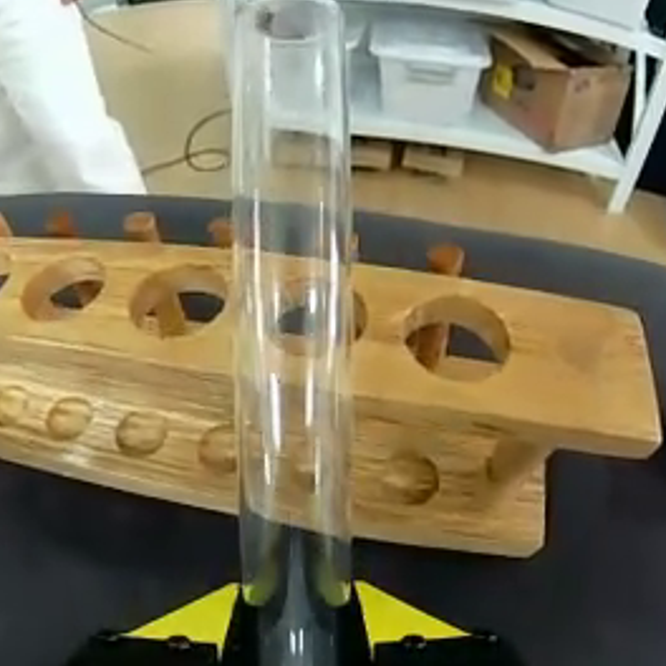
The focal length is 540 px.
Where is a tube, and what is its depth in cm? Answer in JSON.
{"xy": [291, 137], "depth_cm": 8.2}
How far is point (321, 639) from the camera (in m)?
0.094
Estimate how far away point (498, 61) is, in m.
1.202
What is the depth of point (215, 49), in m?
2.019
